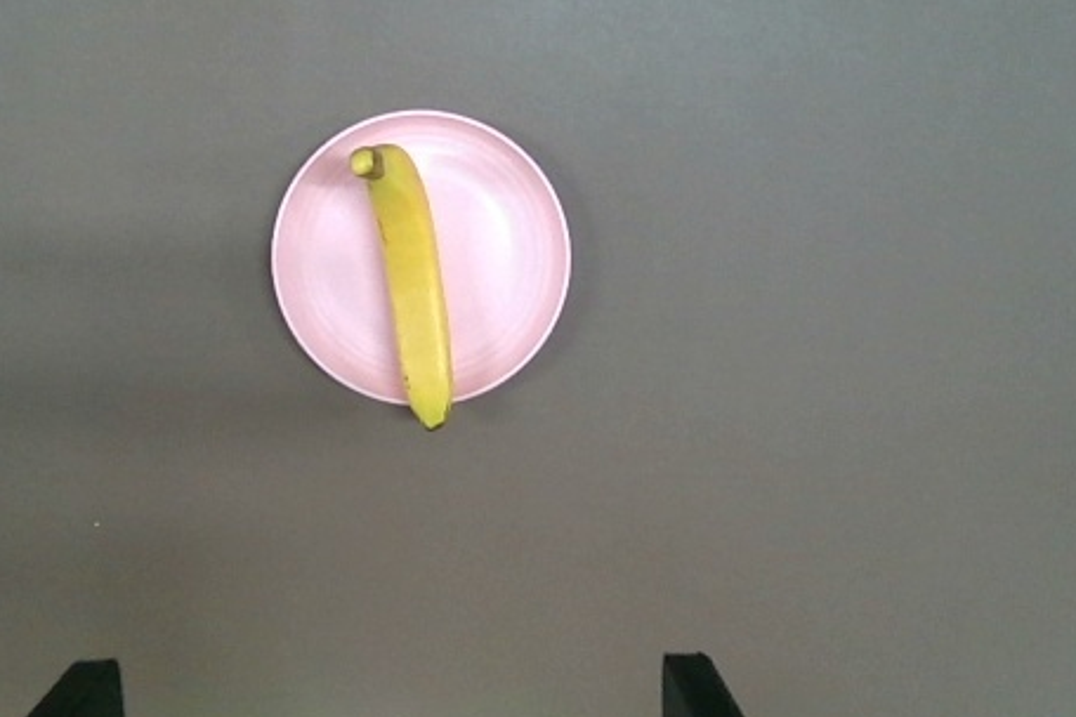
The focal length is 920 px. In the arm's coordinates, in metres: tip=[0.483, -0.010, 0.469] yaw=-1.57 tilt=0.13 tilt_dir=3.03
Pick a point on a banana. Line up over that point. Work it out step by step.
Banana: pixel (409, 288)
Spot straight below the gripper: (439, 266)
Offset right in the image ≈ -0.019 m
Offset up in the image ≈ -0.012 m
Image right, in the arm's axes = (cos(yaw), sin(yaw)) = (cos(-1.57), sin(-1.57)) = (0.001, -1.000)
Image up, in the arm's axes = (-sin(yaw), cos(yaw)) = (1.000, 0.001)
Move = offset right · image right + offset up · image up = -0.019 · (0.001, -1.000) + (-0.012) · (1.000, 0.001) = (-0.012, 0.019) m
Goal = tip + move = (0.483, -0.010) + (-0.012, 0.019) = (0.471, 0.009) m
Length of the move = √((-0.012)² + 0.019²) = 0.022 m
Lined up before the move (within 0.02 m)? 0.022 ≥ 0.02, so no
